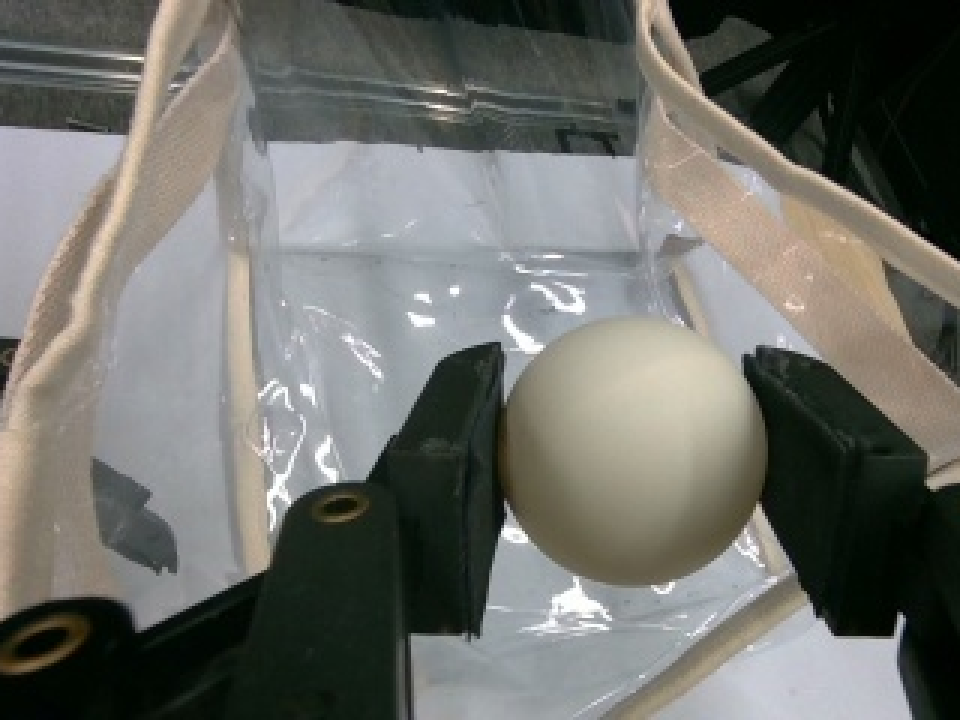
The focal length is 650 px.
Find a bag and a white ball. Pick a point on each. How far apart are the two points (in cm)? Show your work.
Bag: at (274, 274), depth ~ 31.4 cm
White ball: at (634, 430), depth ~ 8.4 cm
Offset across the image ~ 16.1 cm
Depth offset = 31.4 - 8.4 = 23.0 cm
Straight-line distance = sqrt(offset across the image**2 + depth offset**2) = sqrt(16.1**2 + 23.0**2) = 28.1 cm
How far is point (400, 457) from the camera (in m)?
0.072
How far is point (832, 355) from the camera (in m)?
0.232
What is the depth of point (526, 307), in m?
0.354
